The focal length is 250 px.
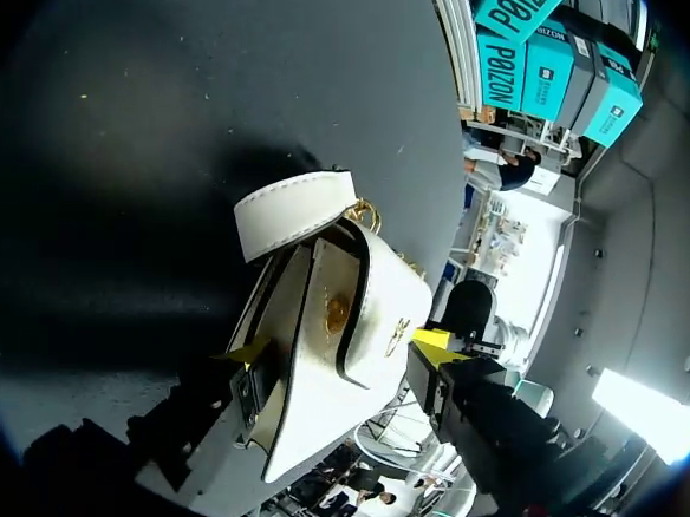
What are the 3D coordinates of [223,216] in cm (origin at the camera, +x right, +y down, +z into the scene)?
(-4.4, -1.5, 8.3)

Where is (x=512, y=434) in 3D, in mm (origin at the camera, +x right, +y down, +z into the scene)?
(42, 44, 40)

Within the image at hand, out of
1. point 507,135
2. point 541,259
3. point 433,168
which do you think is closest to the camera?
point 433,168

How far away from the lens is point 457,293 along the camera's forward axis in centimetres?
32.5

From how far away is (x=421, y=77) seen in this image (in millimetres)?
181

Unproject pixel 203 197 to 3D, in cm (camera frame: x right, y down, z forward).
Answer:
(-4.8, -2.1, 7.3)

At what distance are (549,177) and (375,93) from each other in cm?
435.1

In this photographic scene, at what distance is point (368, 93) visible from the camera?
128mm

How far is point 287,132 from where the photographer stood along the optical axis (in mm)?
93

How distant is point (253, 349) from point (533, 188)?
15.898 feet

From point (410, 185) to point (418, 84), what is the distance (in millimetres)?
102

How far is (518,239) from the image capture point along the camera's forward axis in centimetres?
405.8

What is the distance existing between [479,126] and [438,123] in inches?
143.73

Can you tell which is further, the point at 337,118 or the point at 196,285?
the point at 337,118

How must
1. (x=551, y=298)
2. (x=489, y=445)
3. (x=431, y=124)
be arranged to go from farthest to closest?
(x=551, y=298), (x=431, y=124), (x=489, y=445)

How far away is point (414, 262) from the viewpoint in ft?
1.108

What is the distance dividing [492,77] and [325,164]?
2.754 feet

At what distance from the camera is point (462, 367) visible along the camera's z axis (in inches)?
2.88

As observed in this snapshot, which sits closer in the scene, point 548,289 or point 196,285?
point 196,285

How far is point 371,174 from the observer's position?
0.162 meters

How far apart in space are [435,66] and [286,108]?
22.5 centimetres

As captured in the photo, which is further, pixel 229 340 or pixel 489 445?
pixel 229 340

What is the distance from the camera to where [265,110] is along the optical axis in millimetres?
80
